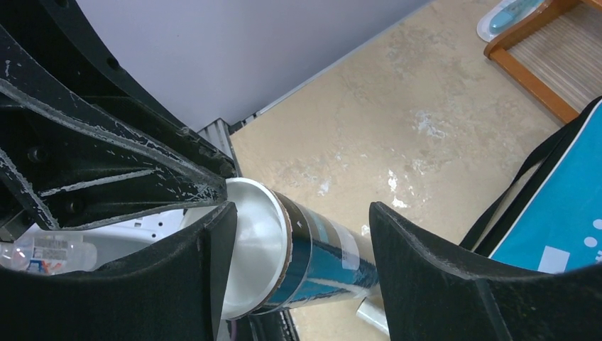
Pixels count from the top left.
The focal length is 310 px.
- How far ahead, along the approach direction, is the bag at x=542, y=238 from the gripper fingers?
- 104 mm.
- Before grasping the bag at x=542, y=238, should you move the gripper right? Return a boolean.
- true
